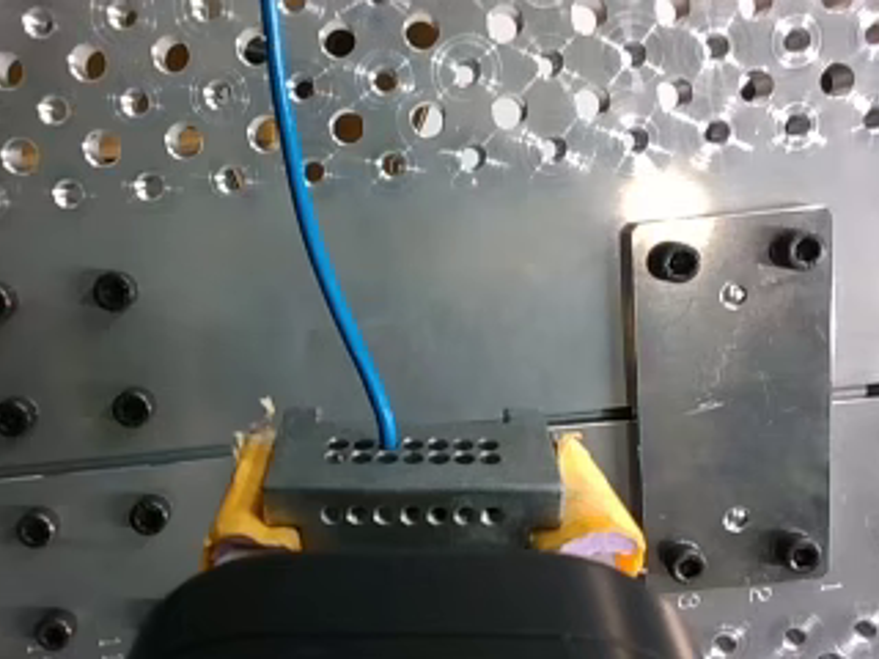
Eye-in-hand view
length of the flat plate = 100 millimetres.
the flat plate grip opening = 51 millimetres.
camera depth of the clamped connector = 112 millimetres.
